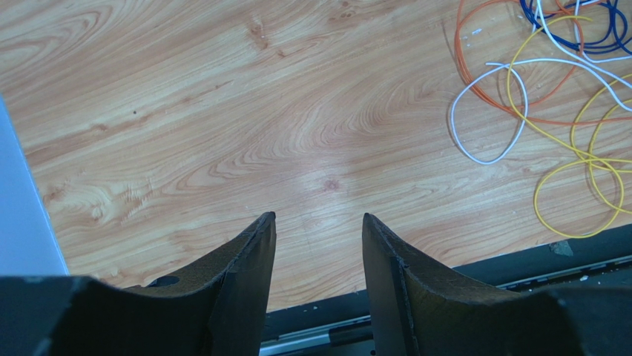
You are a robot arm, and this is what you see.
(1) how far away is the point at column 222, row 311 from the camera in this shot
Report lengths in cm.
Solution: 6.7
(2) Range to the point at column 35, row 27? Report lengths in cm.
Solution: 36.3
(3) Which is further off, the point at column 102, row 180 or the point at column 551, row 245?
Solution: point at column 102, row 180
(4) What is the depth value of the point at column 512, row 145? Report lengths in cm.
Solution: 29.8
